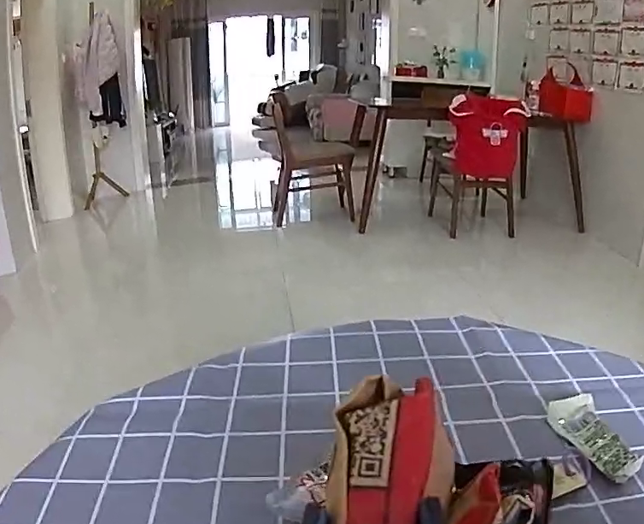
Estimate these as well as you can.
* **dist the surface at (603, 242) to the surface at (333, 39) (m):** 3.60
* **viewer distance to the surface at (603, 242) (m):** 3.04
* **distance camera to the surface at (643, 200) (m):** 2.65
* **foreground pick, the surface at (414, 453) vs the surface at (283, 443):** surface at (414, 453)
* **distance the surface at (184, 340) to the surface at (643, 200) (m):** 2.58
* **closer one (the surface at (333, 39), the surface at (184, 340)):** surface at (184, 340)
* **straight-line distance the surface at (414, 453) to the surface at (38, 11) (m):** 4.58
